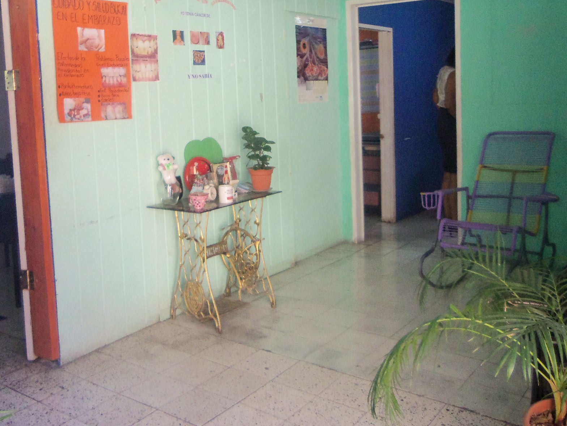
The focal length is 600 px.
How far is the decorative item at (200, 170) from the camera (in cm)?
392.1
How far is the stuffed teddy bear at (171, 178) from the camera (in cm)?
369.7
